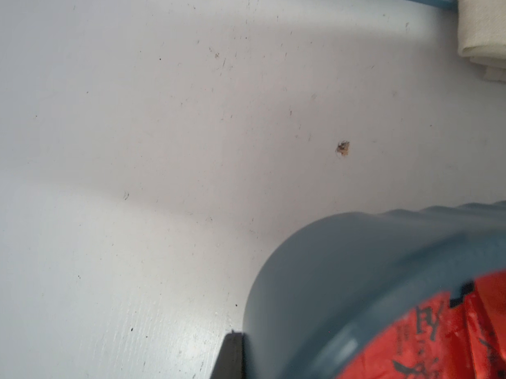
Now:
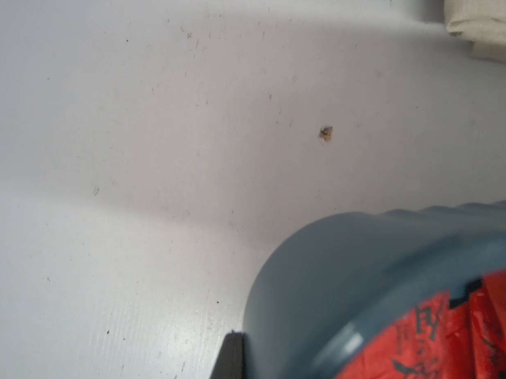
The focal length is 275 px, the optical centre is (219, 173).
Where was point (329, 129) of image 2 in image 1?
[346, 144]
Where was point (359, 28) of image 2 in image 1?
[376, 51]
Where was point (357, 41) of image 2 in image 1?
[374, 63]
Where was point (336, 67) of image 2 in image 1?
[353, 86]
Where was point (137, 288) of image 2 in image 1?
[160, 288]
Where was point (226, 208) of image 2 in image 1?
[247, 216]
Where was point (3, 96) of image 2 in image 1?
[46, 106]
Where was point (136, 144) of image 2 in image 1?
[164, 153]
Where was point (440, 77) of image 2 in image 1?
[454, 98]
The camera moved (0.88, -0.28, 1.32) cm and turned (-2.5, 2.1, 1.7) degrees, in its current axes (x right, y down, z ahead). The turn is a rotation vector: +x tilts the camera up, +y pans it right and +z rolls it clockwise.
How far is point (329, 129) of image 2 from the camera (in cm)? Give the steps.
Same point in image 1: (346, 144)
Lens distortion: small
Corrected for the turn = (346, 144) rotated by (2.5, -2.1, -1.7) degrees = (334, 129)
Disparity in x = 334 - 329 = 5 px, too small to triangulate
Depth by eye ~ 18.9 cm
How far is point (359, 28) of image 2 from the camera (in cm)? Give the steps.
Same point in image 1: (376, 51)
Lens distortion: small, but non-square pixels can throw off triangulation
Depth by eye ~ 19.1 cm
